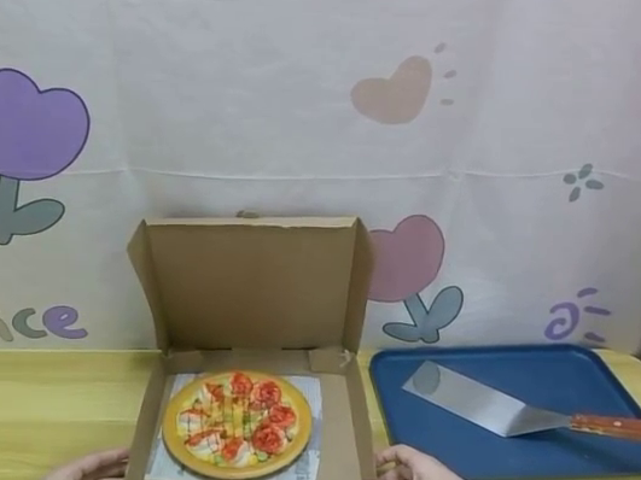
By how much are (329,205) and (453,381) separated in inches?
14.89

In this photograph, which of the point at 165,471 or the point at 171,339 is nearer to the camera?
the point at 165,471

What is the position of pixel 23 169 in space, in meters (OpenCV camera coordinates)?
(-0.309, -0.082, 0.566)

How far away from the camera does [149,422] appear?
0.59 meters

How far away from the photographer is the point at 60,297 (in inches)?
26.64

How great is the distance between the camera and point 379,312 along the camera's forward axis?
0.74 meters

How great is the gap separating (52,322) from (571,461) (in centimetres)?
66.0

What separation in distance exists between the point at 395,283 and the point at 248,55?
348 mm

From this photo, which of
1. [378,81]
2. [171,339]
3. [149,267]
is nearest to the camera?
[378,81]

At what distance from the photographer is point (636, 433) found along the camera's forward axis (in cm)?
58.1

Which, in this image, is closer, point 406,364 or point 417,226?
point 417,226

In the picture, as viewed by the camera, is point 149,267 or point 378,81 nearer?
point 378,81

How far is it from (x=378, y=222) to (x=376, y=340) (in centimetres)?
20.9

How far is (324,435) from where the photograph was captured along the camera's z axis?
0.63 metres

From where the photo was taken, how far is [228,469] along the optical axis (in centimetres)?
56.7

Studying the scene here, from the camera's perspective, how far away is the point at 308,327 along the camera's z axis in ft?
2.39

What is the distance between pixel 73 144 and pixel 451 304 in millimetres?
504

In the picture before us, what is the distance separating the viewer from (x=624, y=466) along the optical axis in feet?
2.06

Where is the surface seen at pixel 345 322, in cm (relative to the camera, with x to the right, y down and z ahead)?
(3.3, 12.0, 72.4)

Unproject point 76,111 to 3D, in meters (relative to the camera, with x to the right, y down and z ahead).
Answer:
(-0.238, -0.140, 0.542)

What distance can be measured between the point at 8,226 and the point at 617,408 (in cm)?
76.6

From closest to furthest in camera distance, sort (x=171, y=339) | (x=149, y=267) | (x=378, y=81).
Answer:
(x=378, y=81) → (x=149, y=267) → (x=171, y=339)

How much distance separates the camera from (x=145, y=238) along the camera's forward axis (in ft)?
1.97
